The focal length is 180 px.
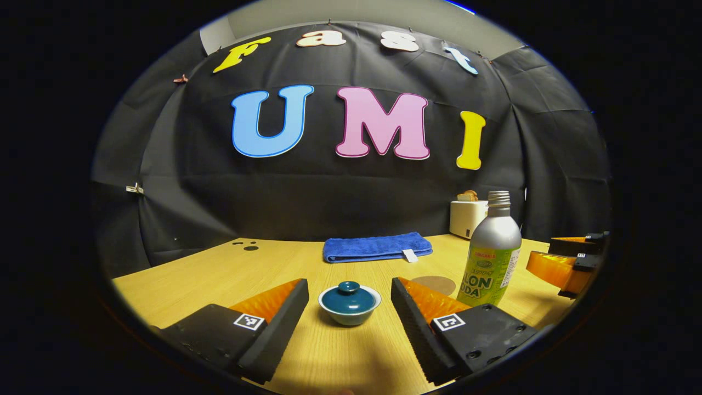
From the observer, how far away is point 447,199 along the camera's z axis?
2.291 feet

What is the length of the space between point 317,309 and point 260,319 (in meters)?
0.201

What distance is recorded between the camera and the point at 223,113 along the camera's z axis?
1.560 ft

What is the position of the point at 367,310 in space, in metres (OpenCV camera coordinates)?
(0.022, 0.147, 0.171)

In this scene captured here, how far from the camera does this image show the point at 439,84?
53.8 cm

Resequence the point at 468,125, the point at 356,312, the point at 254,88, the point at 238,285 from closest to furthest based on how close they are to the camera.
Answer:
the point at 356,312 → the point at 238,285 → the point at 254,88 → the point at 468,125

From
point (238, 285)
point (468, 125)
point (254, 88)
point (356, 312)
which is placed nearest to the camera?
point (356, 312)

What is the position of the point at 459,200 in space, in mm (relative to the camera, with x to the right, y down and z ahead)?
(500, -6, 679)

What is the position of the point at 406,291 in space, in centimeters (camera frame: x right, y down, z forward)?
(4.6, 8.1, 11.7)

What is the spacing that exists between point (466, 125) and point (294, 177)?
78.2 cm

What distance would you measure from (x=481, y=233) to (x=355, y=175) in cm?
52.0

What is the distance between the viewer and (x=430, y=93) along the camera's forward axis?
0.551m

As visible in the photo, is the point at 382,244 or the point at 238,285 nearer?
the point at 238,285

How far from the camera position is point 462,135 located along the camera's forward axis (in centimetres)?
61.1

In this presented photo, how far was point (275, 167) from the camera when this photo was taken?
57.6 cm

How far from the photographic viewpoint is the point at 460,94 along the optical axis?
548 millimetres

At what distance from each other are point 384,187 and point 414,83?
0.536 metres

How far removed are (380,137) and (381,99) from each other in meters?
0.179

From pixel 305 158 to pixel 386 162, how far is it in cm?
29.6

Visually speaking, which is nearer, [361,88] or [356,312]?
[356,312]

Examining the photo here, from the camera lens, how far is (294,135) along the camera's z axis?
0.550 metres

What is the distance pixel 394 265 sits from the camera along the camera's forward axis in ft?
1.380
